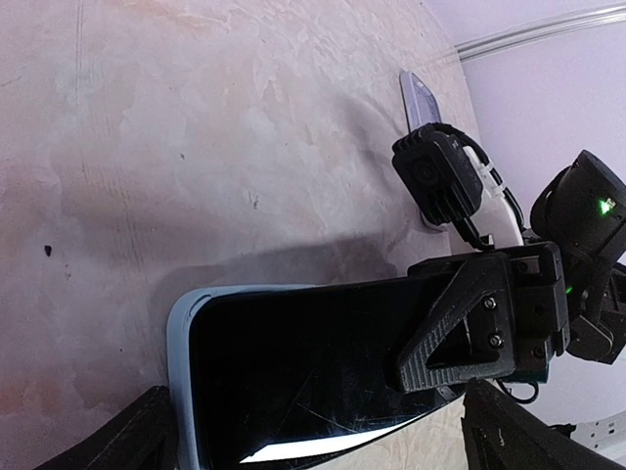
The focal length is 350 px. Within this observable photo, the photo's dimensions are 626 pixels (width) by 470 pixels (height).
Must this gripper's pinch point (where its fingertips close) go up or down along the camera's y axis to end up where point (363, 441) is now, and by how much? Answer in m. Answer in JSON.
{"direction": "down", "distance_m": 0.033}

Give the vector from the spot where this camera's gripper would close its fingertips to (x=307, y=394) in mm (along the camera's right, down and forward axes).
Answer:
(-4, 6, 20)

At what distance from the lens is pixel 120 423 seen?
6.8 cm

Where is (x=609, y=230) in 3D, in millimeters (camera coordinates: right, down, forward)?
(190, -3, 165)

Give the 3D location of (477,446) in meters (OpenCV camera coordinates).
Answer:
(0.048, 0.062, 0.081)

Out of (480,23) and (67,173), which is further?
(480,23)

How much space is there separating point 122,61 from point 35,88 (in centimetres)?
3.4

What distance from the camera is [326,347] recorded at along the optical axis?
4.84 inches

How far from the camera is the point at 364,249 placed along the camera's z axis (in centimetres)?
20.0

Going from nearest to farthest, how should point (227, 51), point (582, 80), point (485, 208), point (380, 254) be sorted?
point (227, 51), point (485, 208), point (380, 254), point (582, 80)

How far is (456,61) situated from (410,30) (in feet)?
0.86

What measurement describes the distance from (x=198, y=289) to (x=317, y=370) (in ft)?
0.17

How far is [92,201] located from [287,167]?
0.09 m

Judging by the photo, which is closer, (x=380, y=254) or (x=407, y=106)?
(x=380, y=254)

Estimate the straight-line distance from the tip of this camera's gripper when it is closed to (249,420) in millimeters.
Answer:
26

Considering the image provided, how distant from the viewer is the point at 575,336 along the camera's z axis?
0.19m

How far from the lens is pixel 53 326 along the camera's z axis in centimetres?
7.4

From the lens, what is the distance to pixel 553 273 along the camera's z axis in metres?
0.15

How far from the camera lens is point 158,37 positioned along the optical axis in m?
0.11

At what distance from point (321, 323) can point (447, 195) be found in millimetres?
101

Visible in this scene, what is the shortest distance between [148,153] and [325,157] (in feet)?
0.33

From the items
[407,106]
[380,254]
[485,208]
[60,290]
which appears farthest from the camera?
[407,106]

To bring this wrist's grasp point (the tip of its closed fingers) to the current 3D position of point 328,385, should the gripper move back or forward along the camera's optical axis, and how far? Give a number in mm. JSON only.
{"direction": "forward", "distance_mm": 26}

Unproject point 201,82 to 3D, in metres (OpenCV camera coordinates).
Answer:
(-0.045, -0.062, 0.126)

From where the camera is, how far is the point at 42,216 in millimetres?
76

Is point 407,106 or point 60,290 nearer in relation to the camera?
point 60,290

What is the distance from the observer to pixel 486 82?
0.65 metres
